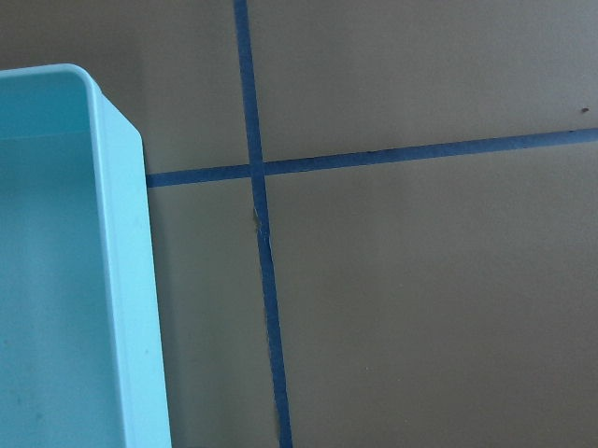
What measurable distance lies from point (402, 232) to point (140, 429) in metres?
0.220

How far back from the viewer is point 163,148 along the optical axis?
1.076 feet

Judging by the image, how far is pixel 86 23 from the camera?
0.327 meters

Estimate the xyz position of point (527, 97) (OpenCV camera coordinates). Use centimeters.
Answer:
(17.7, -9.8, 33.6)

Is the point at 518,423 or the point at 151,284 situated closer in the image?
the point at 151,284

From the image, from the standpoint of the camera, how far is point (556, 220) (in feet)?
1.104

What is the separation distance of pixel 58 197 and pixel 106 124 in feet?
0.371

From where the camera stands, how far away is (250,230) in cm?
33.0

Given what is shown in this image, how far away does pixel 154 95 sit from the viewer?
328mm

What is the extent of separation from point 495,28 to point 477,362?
26.0cm

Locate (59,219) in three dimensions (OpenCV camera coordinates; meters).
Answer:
(-0.180, -0.002, 0.323)

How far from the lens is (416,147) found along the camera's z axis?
33.4 centimetres

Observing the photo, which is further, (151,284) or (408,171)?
(408,171)

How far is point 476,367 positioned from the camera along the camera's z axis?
33.4 centimetres

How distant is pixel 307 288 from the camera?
331 mm

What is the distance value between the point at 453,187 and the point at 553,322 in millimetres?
132

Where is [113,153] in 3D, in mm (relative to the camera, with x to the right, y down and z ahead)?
(-108, -40, 249)

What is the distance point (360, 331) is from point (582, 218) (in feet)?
0.641

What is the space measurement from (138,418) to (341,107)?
0.819 feet

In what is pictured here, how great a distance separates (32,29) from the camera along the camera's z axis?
1.068 feet
